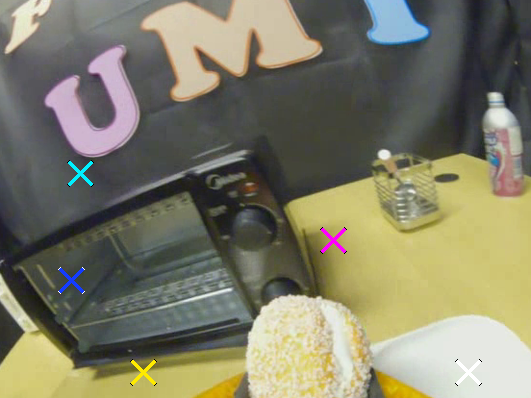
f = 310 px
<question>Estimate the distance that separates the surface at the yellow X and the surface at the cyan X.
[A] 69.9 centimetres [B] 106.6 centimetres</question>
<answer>[A] 69.9 centimetres</answer>
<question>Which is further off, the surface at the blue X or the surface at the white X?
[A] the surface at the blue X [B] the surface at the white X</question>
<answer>[A] the surface at the blue X</answer>
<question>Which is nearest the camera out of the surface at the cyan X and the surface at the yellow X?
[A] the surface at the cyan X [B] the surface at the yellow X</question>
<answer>[B] the surface at the yellow X</answer>
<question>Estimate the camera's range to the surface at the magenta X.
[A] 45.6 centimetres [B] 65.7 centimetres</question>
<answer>[A] 45.6 centimetres</answer>
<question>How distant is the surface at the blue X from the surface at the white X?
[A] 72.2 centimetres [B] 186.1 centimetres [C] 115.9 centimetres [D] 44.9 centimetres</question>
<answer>[D] 44.9 centimetres</answer>
